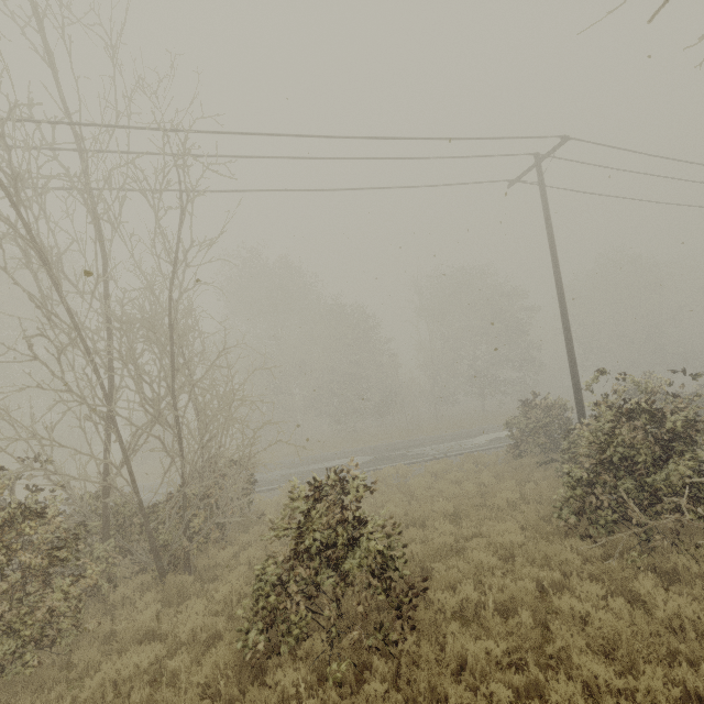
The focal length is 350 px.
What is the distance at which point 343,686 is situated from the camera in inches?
199

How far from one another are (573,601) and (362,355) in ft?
96.0

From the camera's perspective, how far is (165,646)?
20.4 ft

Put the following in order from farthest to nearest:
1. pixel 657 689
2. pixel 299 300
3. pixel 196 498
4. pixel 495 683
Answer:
pixel 299 300 > pixel 196 498 > pixel 495 683 > pixel 657 689

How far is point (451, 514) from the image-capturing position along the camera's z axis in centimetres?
1081

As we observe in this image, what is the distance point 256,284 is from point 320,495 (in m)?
29.8

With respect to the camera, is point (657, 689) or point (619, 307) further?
point (619, 307)

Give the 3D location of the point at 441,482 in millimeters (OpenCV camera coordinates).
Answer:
(3309, 4811, 12992)

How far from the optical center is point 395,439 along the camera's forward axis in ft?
91.8

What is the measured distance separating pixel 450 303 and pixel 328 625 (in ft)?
111

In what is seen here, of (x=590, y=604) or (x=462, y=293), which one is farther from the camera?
(x=462, y=293)

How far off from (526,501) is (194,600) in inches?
388

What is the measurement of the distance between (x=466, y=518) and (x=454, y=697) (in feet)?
20.3

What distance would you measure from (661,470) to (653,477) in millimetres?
286

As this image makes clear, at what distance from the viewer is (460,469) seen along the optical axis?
16438mm

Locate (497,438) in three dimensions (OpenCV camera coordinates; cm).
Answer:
(908, 538, 2192)

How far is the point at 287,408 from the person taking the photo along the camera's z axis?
3080 cm

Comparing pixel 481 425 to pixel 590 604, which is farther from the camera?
pixel 481 425

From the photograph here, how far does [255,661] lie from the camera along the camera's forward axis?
5191mm

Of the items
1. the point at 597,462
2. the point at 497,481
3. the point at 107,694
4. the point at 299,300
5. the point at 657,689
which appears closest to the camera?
the point at 657,689

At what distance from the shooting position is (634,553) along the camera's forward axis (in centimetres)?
691
